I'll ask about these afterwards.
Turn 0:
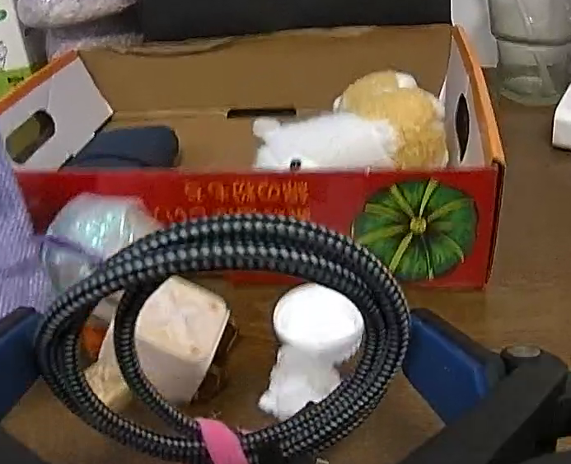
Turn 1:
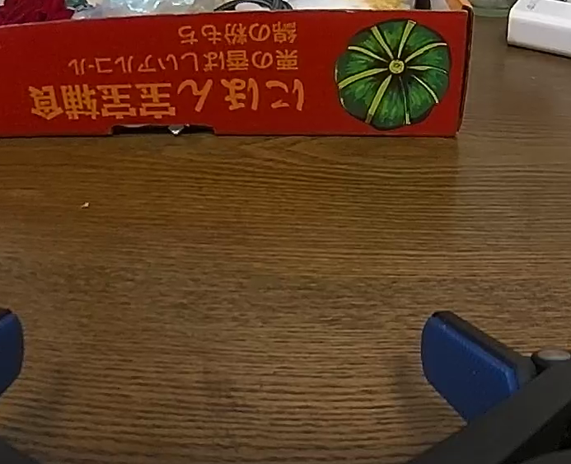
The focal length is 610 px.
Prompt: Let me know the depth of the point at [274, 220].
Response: 10.6 inches

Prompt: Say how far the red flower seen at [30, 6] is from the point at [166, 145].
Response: 5.4 inches

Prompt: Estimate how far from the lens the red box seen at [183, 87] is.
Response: 12.4 inches

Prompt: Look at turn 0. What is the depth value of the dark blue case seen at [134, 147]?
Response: 16.3 inches

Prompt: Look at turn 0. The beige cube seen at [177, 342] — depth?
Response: 9.5 inches

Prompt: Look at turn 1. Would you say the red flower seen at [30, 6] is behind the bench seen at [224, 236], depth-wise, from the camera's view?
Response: Yes

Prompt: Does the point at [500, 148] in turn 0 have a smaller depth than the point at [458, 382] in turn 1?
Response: No

